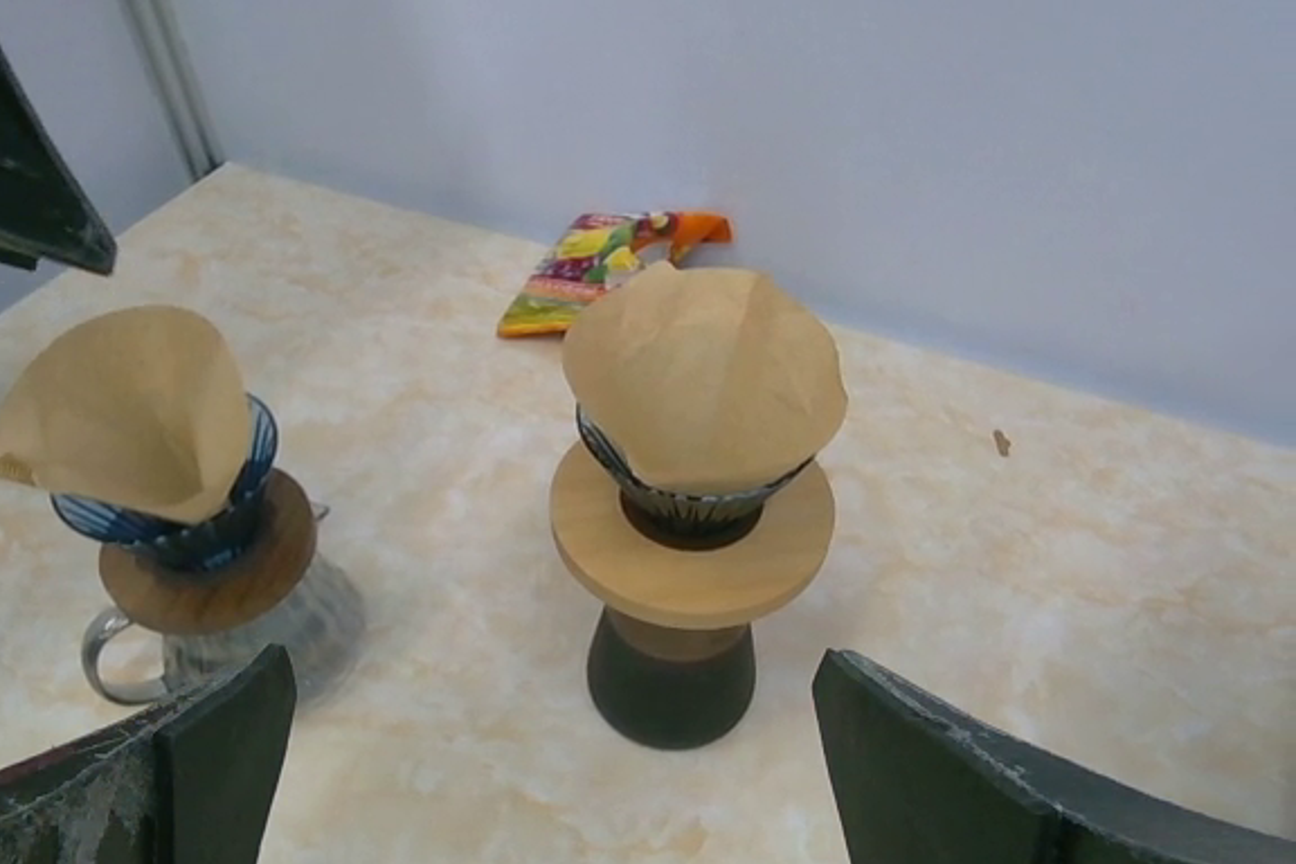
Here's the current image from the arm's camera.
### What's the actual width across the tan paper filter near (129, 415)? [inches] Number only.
3.5

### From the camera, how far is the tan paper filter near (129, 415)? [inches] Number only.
14.2

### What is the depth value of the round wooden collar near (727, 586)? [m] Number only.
0.345

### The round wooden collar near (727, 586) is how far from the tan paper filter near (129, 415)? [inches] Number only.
10.0

